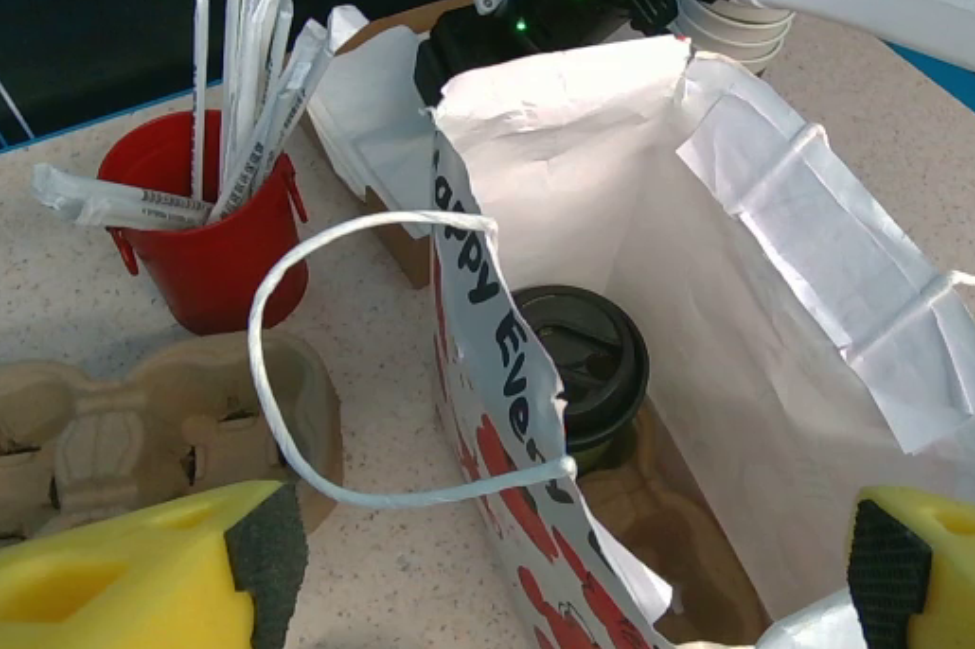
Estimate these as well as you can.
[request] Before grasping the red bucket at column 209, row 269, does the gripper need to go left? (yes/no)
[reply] Yes.
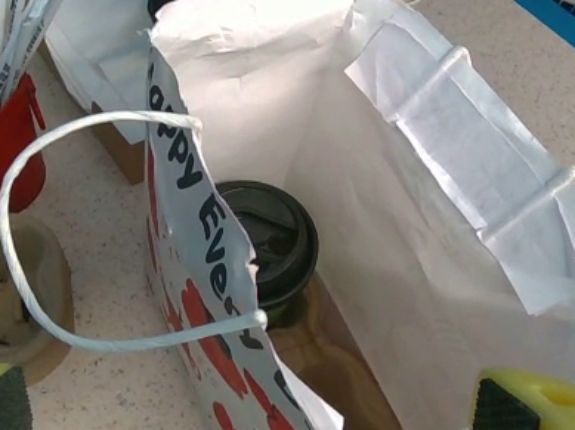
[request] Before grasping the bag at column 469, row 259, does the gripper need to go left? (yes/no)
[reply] No.
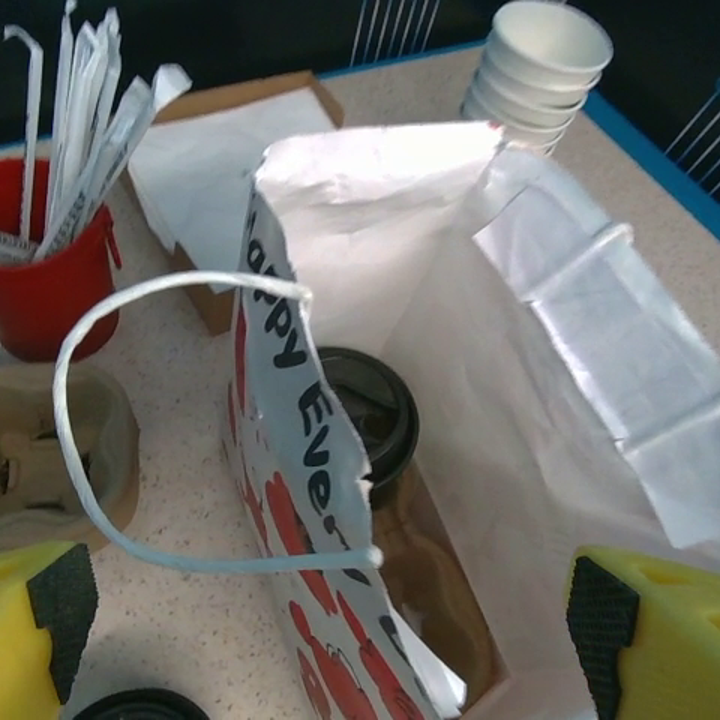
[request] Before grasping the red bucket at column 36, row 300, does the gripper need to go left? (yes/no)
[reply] Yes.
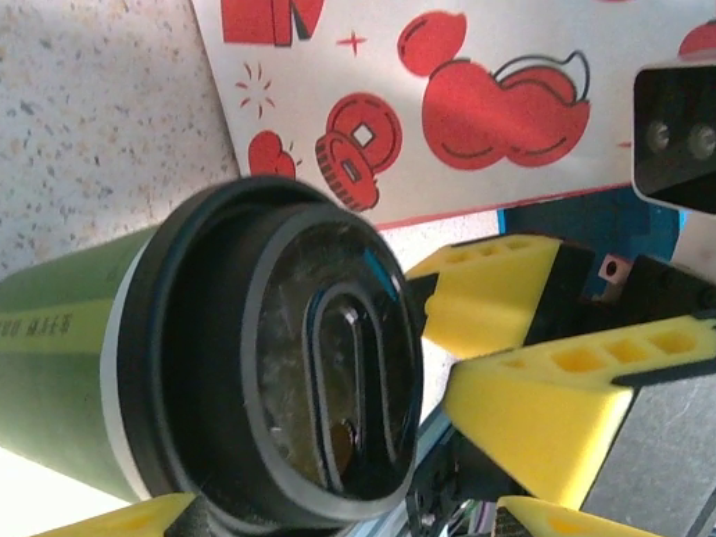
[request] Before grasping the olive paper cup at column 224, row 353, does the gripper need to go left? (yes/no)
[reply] Yes.
